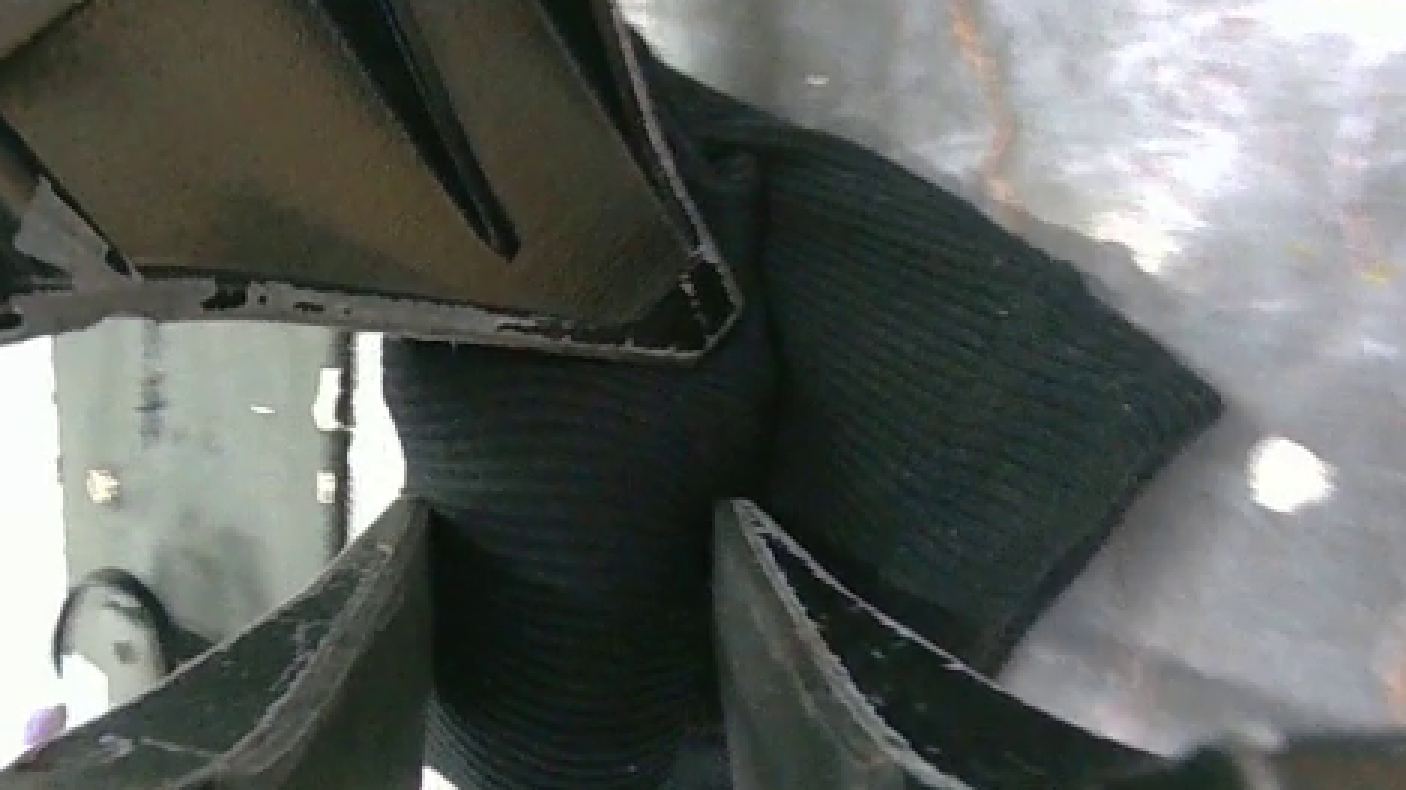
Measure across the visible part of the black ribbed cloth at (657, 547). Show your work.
Real size ≈ 9.1 cm
Endpoints: (456, 782), (957, 198)
Size in the image = √((957 − 456)² + (782 − 198)²) = 769 px
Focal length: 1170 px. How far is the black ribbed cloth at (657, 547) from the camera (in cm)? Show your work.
Distance = focal length × real size ÷ size in the image = 1170 × 9.1 ÷ 769 = 13.8 cm
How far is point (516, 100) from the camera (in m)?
0.125
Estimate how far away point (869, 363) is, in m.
0.139
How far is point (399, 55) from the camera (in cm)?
11.5
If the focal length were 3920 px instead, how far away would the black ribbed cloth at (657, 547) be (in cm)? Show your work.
Distance = focal length × real size ÷ size in the image = 3920 × 9.1 ÷ 769 = 46.4 cm
